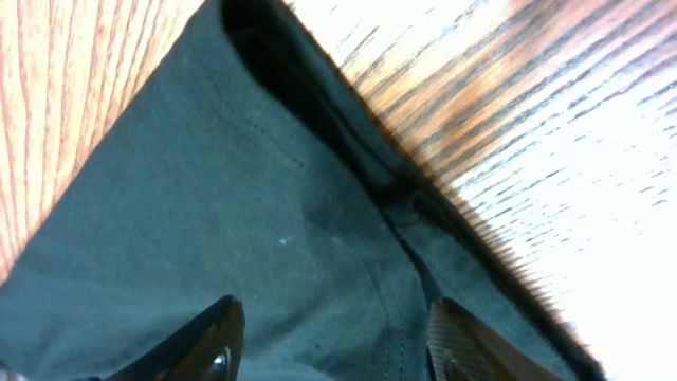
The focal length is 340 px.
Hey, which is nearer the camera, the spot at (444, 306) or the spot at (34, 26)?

The spot at (444, 306).

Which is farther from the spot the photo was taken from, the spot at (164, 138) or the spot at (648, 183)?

The spot at (164, 138).

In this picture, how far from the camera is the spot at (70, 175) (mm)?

~179 mm.

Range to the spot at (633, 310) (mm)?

~112 mm.

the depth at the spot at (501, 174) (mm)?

~100 mm.

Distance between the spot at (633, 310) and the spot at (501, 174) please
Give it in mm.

~67 mm.

